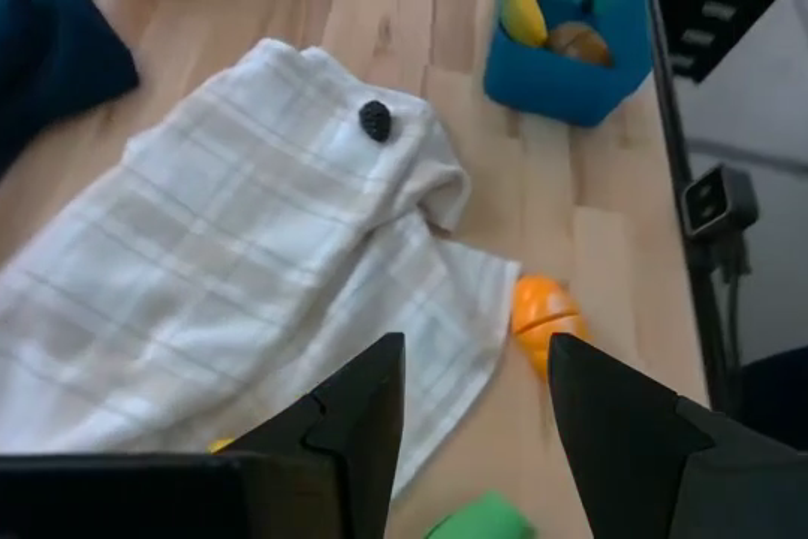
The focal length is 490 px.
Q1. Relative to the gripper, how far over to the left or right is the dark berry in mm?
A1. left 59mm

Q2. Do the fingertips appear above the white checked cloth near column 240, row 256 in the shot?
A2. no

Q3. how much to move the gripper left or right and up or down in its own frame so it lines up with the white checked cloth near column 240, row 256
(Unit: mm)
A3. left 134mm / down 36mm

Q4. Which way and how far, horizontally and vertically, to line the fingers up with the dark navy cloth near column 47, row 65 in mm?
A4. left 273mm / up 77mm

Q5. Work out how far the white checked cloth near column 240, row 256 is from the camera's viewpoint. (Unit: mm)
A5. 296mm

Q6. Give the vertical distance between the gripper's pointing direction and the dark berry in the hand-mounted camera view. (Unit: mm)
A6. up 45mm

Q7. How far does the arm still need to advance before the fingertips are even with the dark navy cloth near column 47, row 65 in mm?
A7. 250mm

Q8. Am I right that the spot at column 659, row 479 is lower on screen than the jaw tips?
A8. yes

